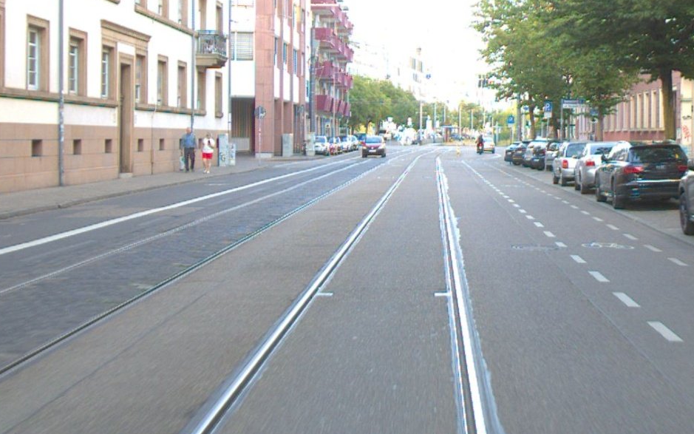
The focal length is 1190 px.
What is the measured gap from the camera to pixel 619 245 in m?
17.8

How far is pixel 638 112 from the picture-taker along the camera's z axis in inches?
2464

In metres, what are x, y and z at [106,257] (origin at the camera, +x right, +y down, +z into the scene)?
(-3.01, 0.48, 15.45)

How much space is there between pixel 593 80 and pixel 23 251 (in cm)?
3032

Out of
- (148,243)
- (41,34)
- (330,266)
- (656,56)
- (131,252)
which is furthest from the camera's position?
(41,34)

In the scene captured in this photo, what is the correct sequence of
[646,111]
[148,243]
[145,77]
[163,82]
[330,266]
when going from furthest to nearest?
1. [646,111]
2. [163,82]
3. [145,77]
4. [148,243]
5. [330,266]

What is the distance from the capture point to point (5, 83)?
29.4 meters

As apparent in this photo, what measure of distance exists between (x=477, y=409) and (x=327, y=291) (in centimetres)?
532

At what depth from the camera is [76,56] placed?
3588 centimetres

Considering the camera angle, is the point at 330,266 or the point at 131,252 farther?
the point at 131,252

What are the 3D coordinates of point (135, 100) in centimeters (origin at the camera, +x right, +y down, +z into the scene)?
(-724, -381, 4181)

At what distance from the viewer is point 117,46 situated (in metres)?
39.3

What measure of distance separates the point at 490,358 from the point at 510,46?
153 feet

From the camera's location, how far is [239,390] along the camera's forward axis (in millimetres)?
7400

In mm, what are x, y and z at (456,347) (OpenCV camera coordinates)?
(798, 901, 8724)

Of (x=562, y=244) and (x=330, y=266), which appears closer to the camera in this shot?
(x=330, y=266)

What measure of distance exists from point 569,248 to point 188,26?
3556cm

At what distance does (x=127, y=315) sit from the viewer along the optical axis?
34.3 feet

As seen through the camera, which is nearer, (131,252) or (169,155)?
(131,252)

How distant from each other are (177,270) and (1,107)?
1654cm

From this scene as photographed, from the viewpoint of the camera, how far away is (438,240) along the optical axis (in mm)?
17566

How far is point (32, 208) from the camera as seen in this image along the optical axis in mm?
25487

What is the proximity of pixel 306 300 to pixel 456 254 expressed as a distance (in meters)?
4.56
